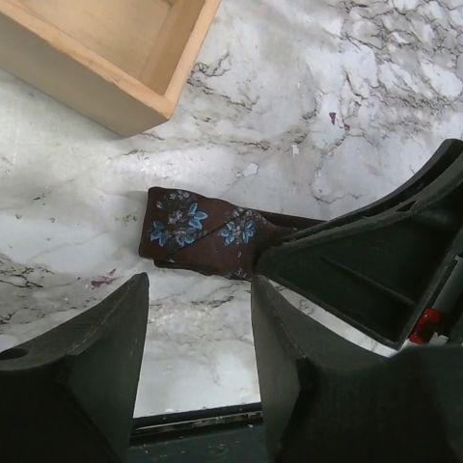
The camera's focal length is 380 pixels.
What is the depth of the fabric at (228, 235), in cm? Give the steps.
Real size ≈ 3.5 cm
Edges: (222, 275), (234, 206)
Apparent size = √((234 − 222)² + (275 − 206)²) = 70 px
Depth = focal length × real size ÷ apparent size = 380 × 3.5 ÷ 70 = 19.0 cm
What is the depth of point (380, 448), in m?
0.041
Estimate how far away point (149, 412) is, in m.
0.215
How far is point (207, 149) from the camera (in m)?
0.223
